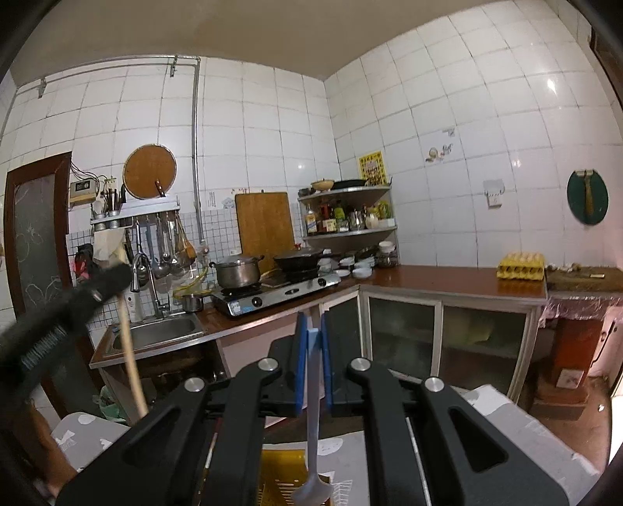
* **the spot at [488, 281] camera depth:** 1022mm
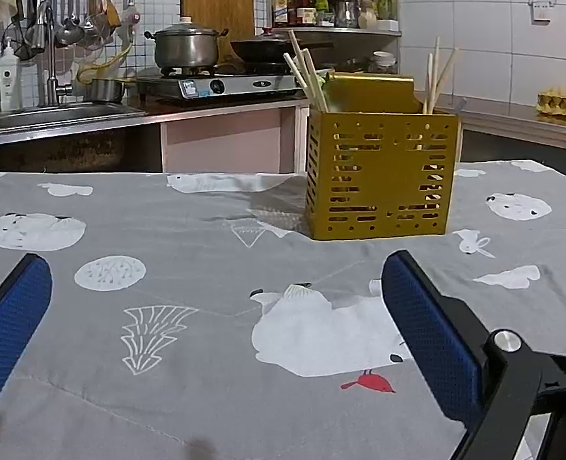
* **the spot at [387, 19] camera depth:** 1899mm
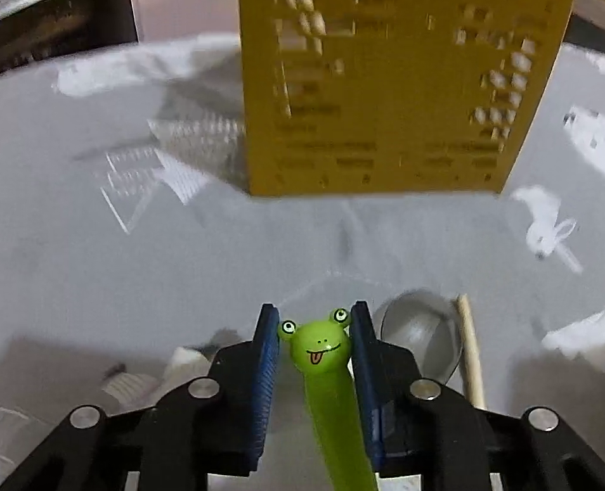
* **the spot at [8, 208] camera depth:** 191mm
